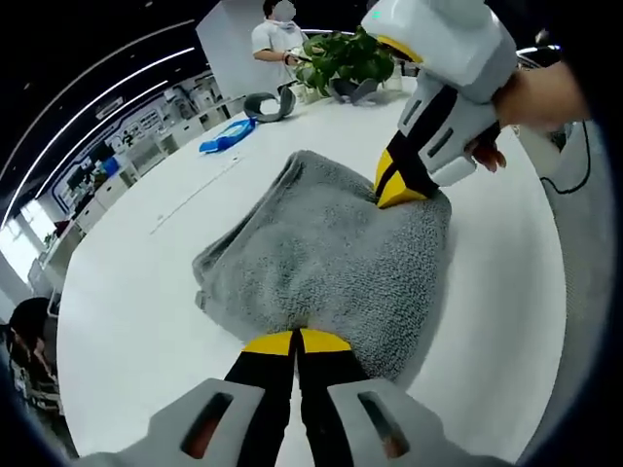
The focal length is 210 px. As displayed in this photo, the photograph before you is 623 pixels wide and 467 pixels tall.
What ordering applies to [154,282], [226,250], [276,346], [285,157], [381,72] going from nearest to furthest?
[276,346], [226,250], [154,282], [285,157], [381,72]

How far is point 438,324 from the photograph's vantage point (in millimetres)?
113

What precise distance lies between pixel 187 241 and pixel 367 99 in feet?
1.94

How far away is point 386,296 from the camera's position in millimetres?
110

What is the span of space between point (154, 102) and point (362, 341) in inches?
264.33

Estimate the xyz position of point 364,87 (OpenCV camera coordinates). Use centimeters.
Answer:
(17.1, -42.1, 45.2)

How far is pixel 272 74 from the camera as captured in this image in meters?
2.27

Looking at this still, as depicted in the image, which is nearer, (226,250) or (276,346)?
(276,346)

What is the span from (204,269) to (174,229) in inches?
6.89

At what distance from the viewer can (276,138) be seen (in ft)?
1.42

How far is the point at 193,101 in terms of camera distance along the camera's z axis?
8.298ft

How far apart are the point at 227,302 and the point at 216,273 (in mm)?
28

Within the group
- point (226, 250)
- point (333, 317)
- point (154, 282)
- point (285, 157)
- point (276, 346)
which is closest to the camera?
point (276, 346)

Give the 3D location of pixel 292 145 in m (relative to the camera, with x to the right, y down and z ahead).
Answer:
(-0.022, -0.177, 0.376)

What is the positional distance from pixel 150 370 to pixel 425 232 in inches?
10.91

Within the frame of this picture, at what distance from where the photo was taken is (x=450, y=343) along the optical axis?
10.1 centimetres

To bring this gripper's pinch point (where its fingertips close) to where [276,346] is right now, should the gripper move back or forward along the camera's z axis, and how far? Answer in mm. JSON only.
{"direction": "back", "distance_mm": 33}

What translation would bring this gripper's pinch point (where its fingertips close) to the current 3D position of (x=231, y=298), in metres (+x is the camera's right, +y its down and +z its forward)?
(-0.048, -0.007, 0.010)

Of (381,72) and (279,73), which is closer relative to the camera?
(381,72)

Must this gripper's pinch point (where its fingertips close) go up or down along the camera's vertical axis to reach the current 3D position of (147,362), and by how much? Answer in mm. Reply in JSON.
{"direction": "down", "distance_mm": 80}

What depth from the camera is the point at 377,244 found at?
136mm

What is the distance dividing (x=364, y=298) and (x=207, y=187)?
1.118ft

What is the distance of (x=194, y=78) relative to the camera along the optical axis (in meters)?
3.79

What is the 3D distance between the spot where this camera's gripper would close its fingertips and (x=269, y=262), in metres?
0.04

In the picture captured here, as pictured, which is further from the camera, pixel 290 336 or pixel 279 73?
pixel 279 73

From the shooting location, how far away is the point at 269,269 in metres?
0.14

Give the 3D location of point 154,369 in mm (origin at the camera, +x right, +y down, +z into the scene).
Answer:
(-148, 131, 131)
